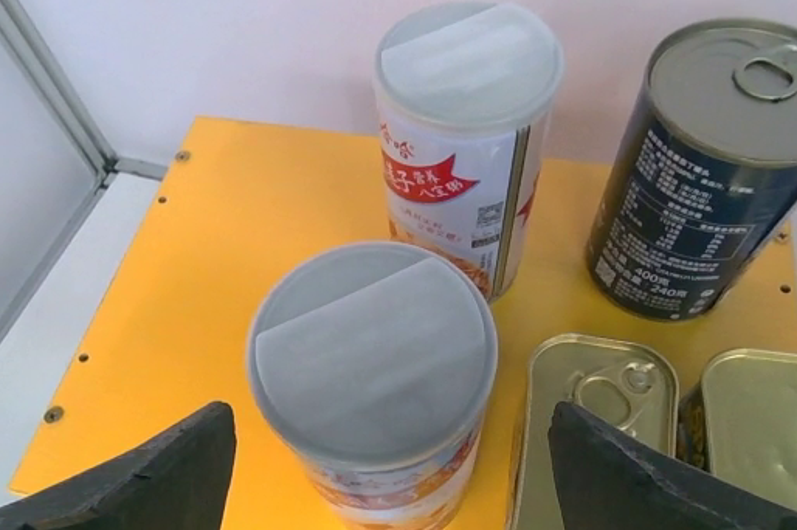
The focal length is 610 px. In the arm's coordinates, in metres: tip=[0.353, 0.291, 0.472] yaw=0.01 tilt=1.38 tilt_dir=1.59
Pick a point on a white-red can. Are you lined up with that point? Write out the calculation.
White-red can: at (467, 72)
Spot straight below the gripper: (391, 412)
Offset right in the picture: about 0.026 m
Offset up in the picture: about 0.123 m
Picture right, in the arm's axes = (cos(yaw), sin(yaw)) = (cos(0.01), sin(0.01)) = (1.000, 0.010)
Picture up, in the arm's axes = (-sin(yaw), cos(yaw)) = (-0.010, 1.000)
Move = offset right * picture right + offset up * picture up = 0.026 * (1.000, 0.010) + 0.123 * (-0.010, 1.000) = (0.025, 0.123) m
New position = tip + move = (0.353, 0.291) + (0.025, 0.123) = (0.378, 0.414) m
Distance to move = sqrt(0.025^2 + 0.123^2) = 0.126 m
Lined up (within 0.02 m)? 0.126 >= 0.02, so no
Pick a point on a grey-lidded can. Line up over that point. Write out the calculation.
Grey-lidded can: at (751, 104)
Spot straight below the gripper: (391, 412)
Offset right in the picture: about 0.128 m
Offset up in the picture: about 0.121 m
Picture right, in the arm's axes = (cos(yaw), sin(yaw)) = (cos(0.01), sin(0.01)) = (1.000, 0.010)
Picture up, in the arm's axes = (-sin(yaw), cos(yaw)) = (-0.010, 1.000)
Move = offset right * picture right + offset up * picture up = 0.128 * (1.000, 0.010) + 0.121 * (-0.010, 1.000) = (0.127, 0.122) m
New position = tip + move = (0.353, 0.291) + (0.127, 0.122) = (0.480, 0.413) m
Distance to move = sqrt(0.127^2 + 0.122^2) = 0.176 m
Lined up already (within 0.02 m)? 0.176 >= 0.02, so no
